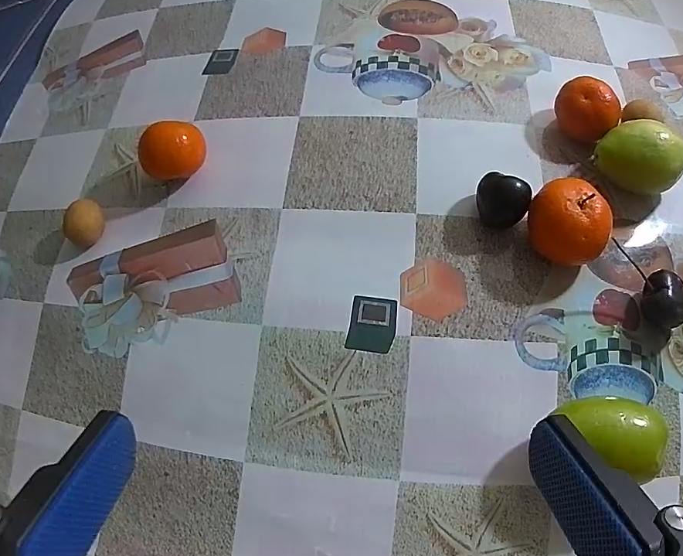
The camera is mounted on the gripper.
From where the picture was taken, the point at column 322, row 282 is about 8.7 in away.
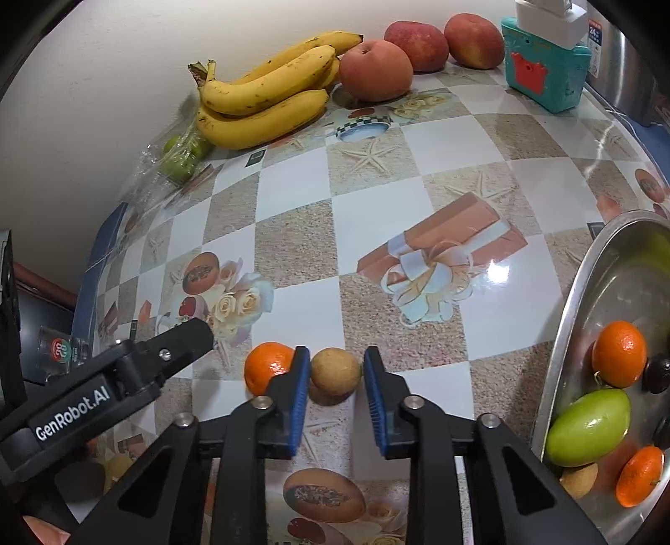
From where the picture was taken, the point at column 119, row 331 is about 10.0 in away.
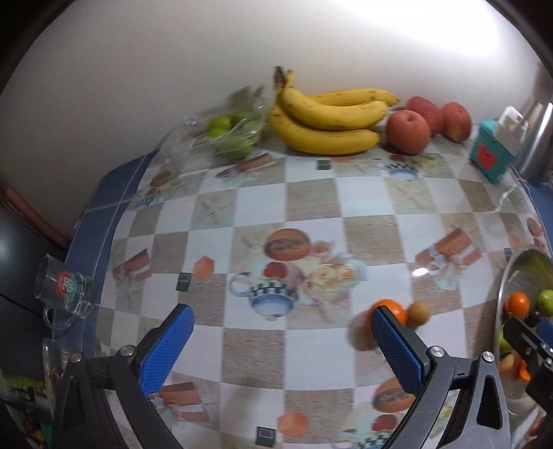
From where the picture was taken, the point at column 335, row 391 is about 6.3 in away.
